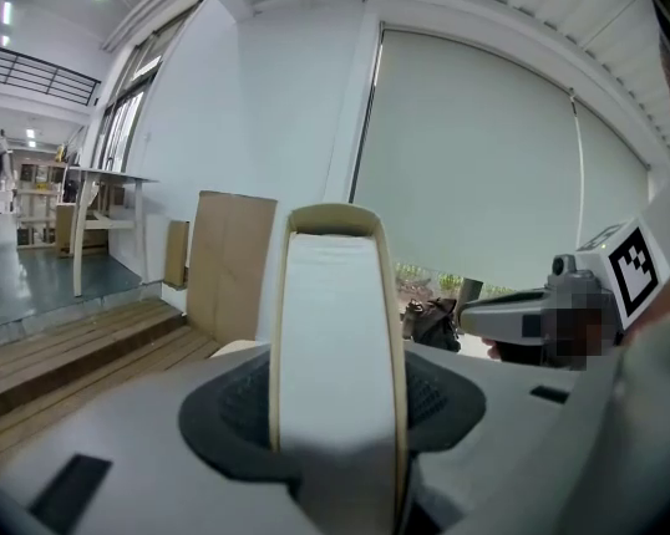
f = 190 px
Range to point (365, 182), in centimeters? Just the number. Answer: 106.8
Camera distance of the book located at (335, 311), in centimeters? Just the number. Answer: 7.2
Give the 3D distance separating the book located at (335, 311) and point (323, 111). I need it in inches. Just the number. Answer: 46.4
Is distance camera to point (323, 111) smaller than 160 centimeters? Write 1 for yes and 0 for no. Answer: 1
